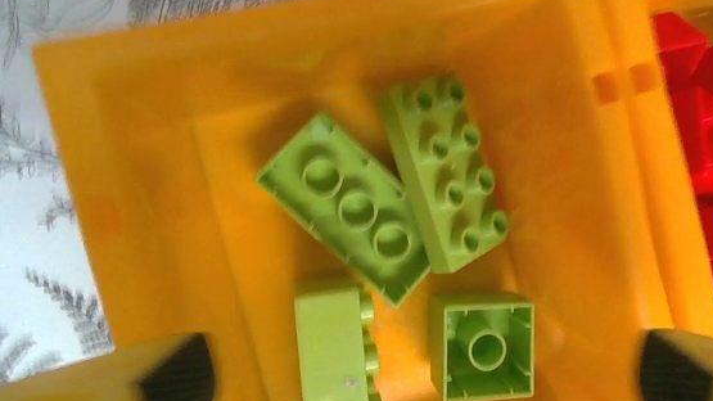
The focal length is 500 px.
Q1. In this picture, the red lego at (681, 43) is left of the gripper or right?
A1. Right.

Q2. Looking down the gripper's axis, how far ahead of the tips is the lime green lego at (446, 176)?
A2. 7.8 centimetres.

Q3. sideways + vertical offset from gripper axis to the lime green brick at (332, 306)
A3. 2.7 centimetres left and 3.0 centimetres down.

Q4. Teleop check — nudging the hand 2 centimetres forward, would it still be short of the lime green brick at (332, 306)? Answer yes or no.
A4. Yes.

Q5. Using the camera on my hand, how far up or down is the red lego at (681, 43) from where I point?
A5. 3.8 centimetres up.

